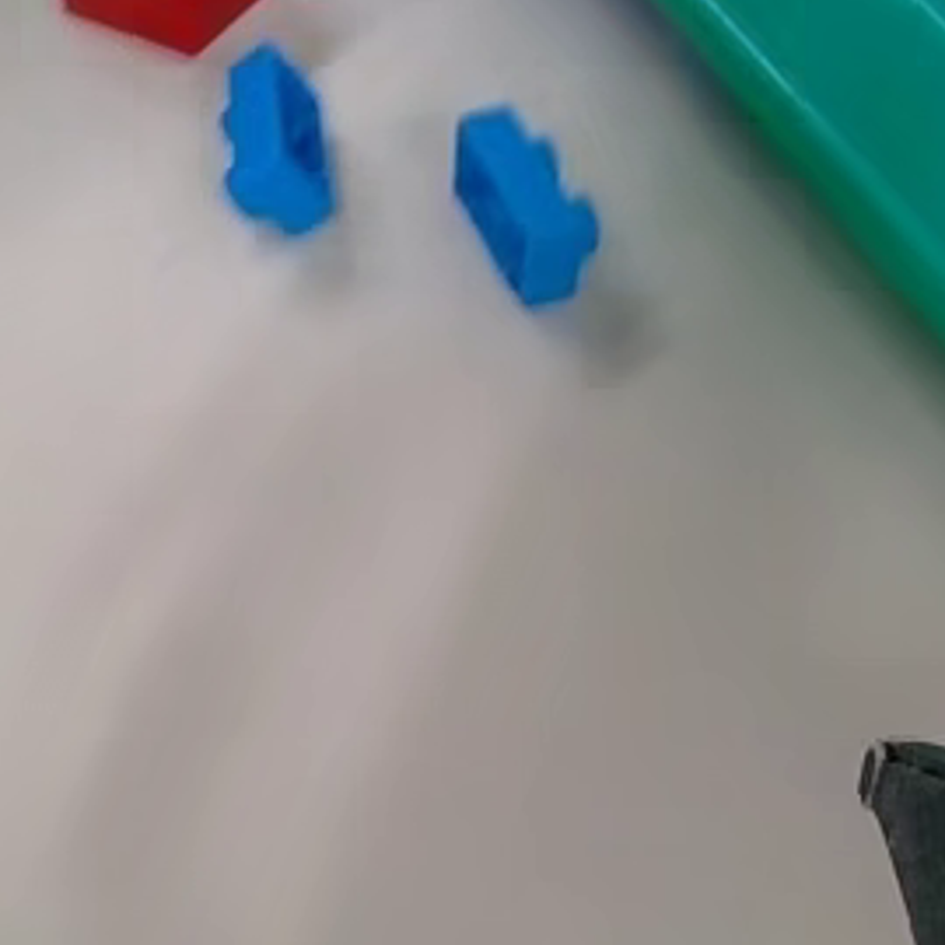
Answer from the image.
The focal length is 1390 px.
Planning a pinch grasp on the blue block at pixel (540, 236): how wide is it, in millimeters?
Best guess: 15 mm.
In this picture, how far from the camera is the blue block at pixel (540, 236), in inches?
The depth is 8.1 in.
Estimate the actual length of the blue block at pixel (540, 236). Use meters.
Around 0.032 m, longest side.
